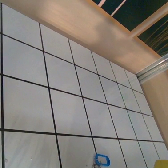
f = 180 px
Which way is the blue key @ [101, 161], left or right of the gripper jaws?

Right.

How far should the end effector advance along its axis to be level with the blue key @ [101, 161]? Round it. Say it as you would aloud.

Eight inches.

